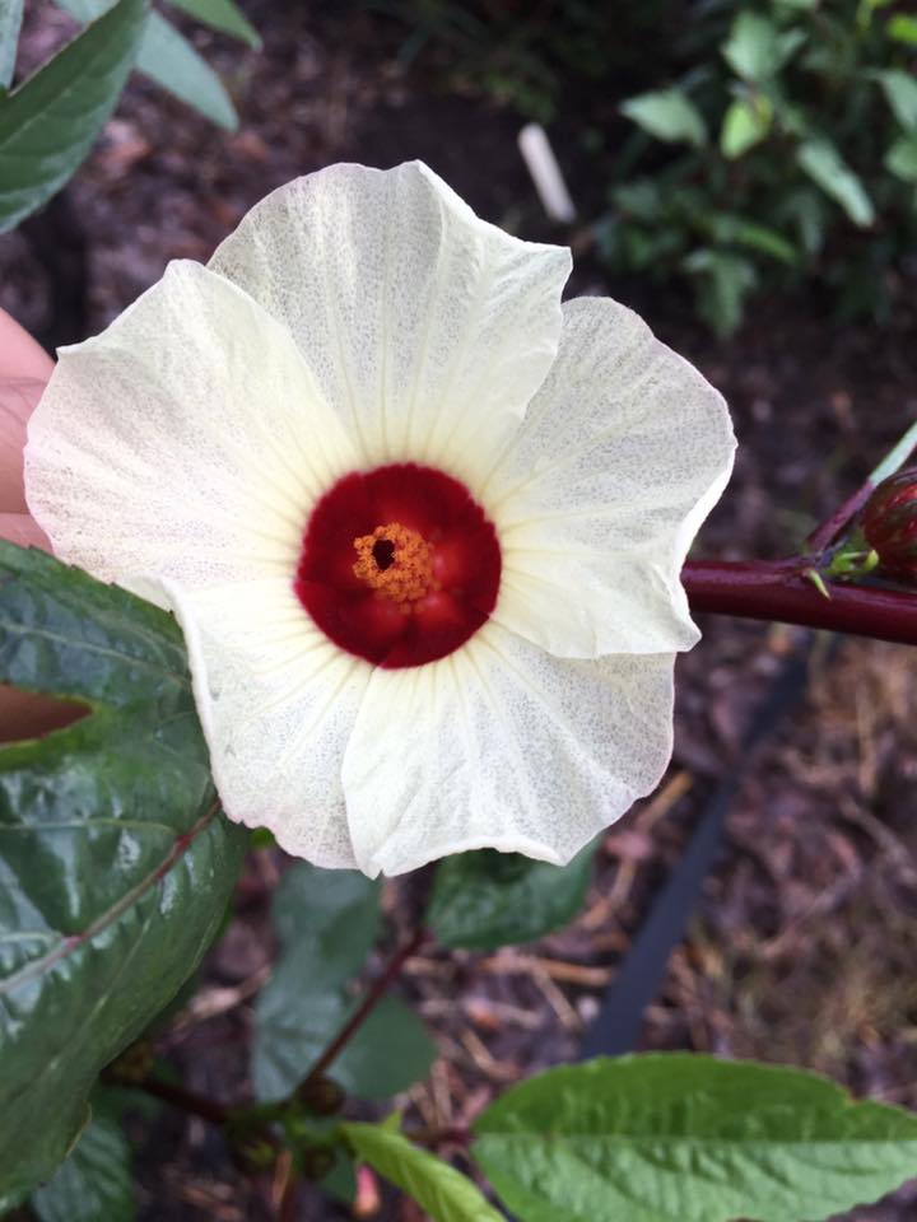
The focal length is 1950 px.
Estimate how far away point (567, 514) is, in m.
0.237
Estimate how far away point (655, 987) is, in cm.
54.7
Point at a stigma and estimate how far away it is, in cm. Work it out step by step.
Position in the image: (396, 564)
Edge pixels: (367, 535), (426, 596)
Size in pixels = √((426 - 367)² + (596 - 535)²) = 85 px
True size ≈ 1.1 cm
Depth = focal length · true size / size in pixels = 1950 · 1.1 / 85 = 25.2 cm
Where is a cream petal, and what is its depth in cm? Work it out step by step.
Position in the image: (404, 309)
Edge pixels: (269, 195), (524, 409)
Size in pixels = √((524 - 269)² + (409 - 195)²) = 333 px
True size ≈ 4.0 cm
Depth = focal length · true size / size in pixels = 1950 · 4.0 / 333 = 23.4 cm
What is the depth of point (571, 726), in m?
0.233
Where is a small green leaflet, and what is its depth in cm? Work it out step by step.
Position in the image: (321, 994)
Edge pixels: (308, 864), (349, 1094)
Size in pixels = √((349 - 308)² + (1094 - 864)²) = 234 px
True size ≈ 4.8 cm
Depth = focal length · true size / size in pixels = 1950 · 4.8 / 234 = 40.0 cm
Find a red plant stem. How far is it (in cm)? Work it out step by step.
Position in the image: (367, 1003)
Edge pixels: (301, 1088), (423, 929)
Size in pixels = √((423 - 301)² + (1088 - 929)²) = 200 px
True size ≈ 3.6 cm
Depth = focal length · true size / size in pixels = 1950 · 3.6 / 200 = 35.1 cm
